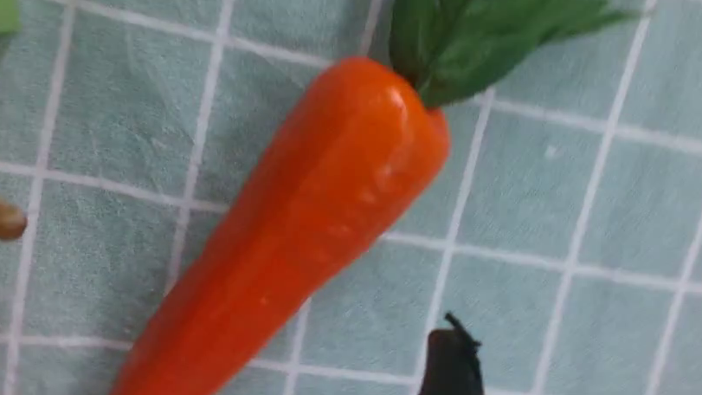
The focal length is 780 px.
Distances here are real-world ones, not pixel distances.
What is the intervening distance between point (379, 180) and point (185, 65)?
68 mm

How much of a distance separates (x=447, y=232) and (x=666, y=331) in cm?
8.3

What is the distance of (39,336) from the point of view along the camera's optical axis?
236 mm

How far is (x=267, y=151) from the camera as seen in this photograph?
21.4 cm

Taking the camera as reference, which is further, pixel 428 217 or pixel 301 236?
pixel 428 217

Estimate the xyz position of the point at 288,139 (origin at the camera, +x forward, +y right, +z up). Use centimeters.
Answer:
(20.6, -1.6, 1.5)

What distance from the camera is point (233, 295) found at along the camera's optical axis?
8.38 inches

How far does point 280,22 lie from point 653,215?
5.15 inches

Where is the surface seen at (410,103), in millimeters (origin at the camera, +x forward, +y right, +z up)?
(197, 15, 24)

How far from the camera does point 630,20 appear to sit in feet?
0.765

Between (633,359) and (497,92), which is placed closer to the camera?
(497,92)

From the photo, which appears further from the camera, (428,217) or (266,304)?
(428,217)

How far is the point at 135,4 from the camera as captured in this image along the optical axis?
21.8cm

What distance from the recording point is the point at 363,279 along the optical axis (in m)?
0.241

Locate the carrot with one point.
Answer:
(299, 236)

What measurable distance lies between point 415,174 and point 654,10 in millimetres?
96

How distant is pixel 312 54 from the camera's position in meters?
0.225

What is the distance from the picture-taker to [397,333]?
0.809 feet
